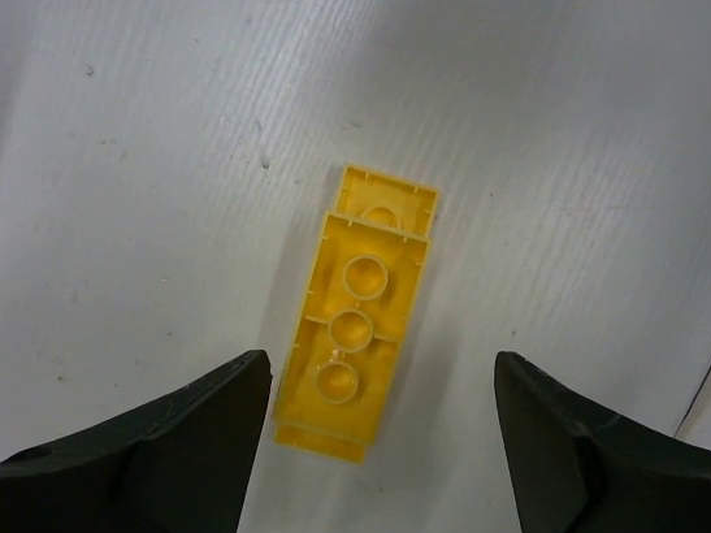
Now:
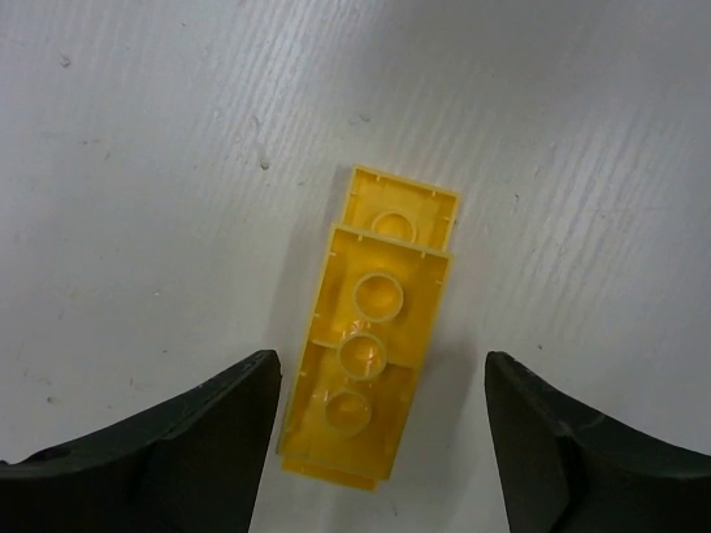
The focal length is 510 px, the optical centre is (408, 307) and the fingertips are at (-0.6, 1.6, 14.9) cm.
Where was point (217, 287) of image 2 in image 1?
[220, 274]
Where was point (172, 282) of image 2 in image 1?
[179, 269]
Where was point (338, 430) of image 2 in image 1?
[328, 400]
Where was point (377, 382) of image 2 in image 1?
[364, 355]
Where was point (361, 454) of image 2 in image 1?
[349, 421]
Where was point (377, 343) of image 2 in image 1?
[365, 319]
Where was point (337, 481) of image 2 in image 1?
[325, 452]
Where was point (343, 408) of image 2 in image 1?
[333, 382]
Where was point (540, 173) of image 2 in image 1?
[511, 175]
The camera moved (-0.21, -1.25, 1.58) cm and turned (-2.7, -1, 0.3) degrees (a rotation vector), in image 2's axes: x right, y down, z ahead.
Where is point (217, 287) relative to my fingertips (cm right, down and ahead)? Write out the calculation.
Match in image 1: (220, 274)
Lens distortion: small
With the camera's turn undone = (220, 274) rotated by (2.7, 1, -0.3) degrees = (229, 251)
Disparity in y = 251 − 287 = -36 px
Pixels from centre = 251 − 307 = -56 px
Depth = (focal length × move down − pixels from centre × move ahead) ÷ disparity = (510 × (-1.25) − (-56) × 1.58) ÷ (-36) = (-637.5 − (-88.48)) ÷ (-36) = -549.02 ÷ (-36) = 15.3 cm
Right of the camera = (x − centre x) × depth ÷ focal length = (217 − 408) × 15.3 ÷ 510 = -5.7 cm
Down from the camera = (y − centre y) × depth ÷ focal length = (287 − 307) × 15.3 ÷ 510 = -0.6 cm
Offset = (right, down, depth) − fingertips = (-5.7, -0.6, 15.3) − (-0.6, 1.6, 14.9) = (-5.1, -2.2, 0.4) cm
Would closing now pinch that exact spot? no
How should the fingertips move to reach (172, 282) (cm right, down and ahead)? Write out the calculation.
Match in image 1: (179, 269)
Lens distortion: small
With the camera's turn undone = (179, 269) rotated by (2.7, 1, -0.3) degrees = (188, 246)
Disparity in y = 246 − 282 = -36 px
Pixels from centre = 246 − 307 = -61 px
Depth = (focal length × move down − pixels from centre × move ahead) ÷ disparity = (510 × (-1.25) − (-61) × 1.58) ÷ (-36) = (-637.5 − (-96.38)) ÷ (-36) = -541.12 ÷ (-36) = 15.0 cm
Right of the camera = (x − centre x) × depth ÷ focal length = (172 − 408) × 15.0 ÷ 510 = -6.9 cm
Down from the camera = (y − centre y) × depth ÷ focal length = (282 − 307) × 15.0 ÷ 510 = -0.7 cm
Offset = (right, down, depth) − fingertips = (-6.9, -0.7, 15.0) − (-0.6, 1.6, 14.9) = (-6.3, -2.3, 0.1) cm
Would closing now pinch that exact spot? no
